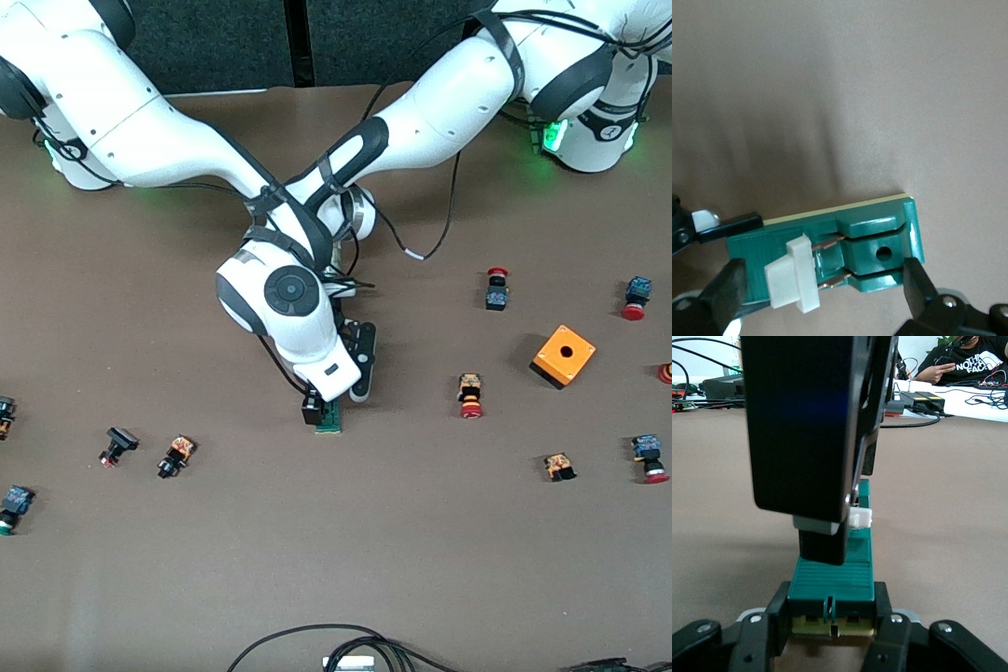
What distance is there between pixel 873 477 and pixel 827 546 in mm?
212

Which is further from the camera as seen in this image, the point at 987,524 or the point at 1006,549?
the point at 987,524

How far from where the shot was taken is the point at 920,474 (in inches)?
12.92

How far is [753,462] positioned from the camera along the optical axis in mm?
86

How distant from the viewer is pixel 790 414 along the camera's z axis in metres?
0.077

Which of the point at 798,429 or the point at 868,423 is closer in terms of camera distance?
the point at 798,429

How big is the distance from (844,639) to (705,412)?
0.622m

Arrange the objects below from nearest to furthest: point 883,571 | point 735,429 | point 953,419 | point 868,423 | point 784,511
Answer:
point 784,511
point 868,423
point 883,571
point 735,429
point 953,419

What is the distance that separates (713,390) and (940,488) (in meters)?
0.646

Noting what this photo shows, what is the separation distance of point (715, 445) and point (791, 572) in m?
0.313

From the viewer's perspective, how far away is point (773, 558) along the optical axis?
7.85 inches

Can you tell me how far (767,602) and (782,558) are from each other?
0.129 ft

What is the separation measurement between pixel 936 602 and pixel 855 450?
0.362ft

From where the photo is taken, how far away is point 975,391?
954 mm

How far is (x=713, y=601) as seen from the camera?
0.166m

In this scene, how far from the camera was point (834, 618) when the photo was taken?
0.430 ft

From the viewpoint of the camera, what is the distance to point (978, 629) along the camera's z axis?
14.5 cm

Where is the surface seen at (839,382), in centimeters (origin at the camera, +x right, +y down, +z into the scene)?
(0.0, -3.2, 7.1)

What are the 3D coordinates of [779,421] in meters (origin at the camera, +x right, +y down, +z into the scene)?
(-0.017, -0.023, 0.079)

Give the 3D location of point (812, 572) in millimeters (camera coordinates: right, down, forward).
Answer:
(-15, 37, 145)

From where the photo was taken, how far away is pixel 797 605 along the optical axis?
0.435 feet

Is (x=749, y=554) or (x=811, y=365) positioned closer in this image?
(x=811, y=365)

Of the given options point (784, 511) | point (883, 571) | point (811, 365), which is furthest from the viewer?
point (883, 571)
